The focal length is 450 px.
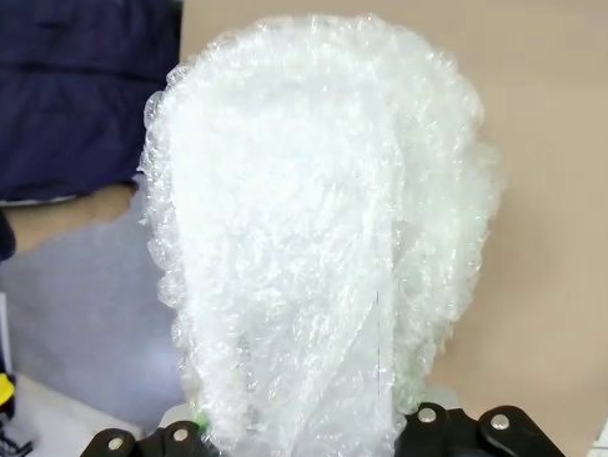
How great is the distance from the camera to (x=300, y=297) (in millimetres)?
91

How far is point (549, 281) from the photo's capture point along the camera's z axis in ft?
1.511

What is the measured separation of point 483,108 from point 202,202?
42.7 centimetres

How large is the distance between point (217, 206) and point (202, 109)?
0.069 ft

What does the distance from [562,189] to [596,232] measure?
0.215ft

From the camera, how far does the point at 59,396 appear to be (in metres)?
2.209

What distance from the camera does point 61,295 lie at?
1.991 meters

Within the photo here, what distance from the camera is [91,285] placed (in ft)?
6.243

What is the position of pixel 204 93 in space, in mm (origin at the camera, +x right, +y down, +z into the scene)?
(-21, -29, 93)

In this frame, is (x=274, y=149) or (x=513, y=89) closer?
(x=274, y=149)

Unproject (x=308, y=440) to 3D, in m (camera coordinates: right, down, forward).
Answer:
(0.001, 0.048, 0.096)

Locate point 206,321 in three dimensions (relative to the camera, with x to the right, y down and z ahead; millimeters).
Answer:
(-21, 20, 95)

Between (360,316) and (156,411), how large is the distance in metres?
2.149

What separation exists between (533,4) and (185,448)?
501 mm

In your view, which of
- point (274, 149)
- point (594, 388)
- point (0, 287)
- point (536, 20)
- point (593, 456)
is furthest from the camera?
point (0, 287)

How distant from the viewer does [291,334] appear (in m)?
0.093

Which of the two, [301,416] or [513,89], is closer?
[301,416]

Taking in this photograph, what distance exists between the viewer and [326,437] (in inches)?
3.76

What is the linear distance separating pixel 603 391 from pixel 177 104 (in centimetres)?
59.8

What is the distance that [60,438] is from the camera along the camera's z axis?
2.334 m

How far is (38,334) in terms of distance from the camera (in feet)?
7.026

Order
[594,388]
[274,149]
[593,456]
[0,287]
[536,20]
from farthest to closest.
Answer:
[0,287]
[593,456]
[594,388]
[536,20]
[274,149]

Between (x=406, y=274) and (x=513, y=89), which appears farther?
(x=513, y=89)
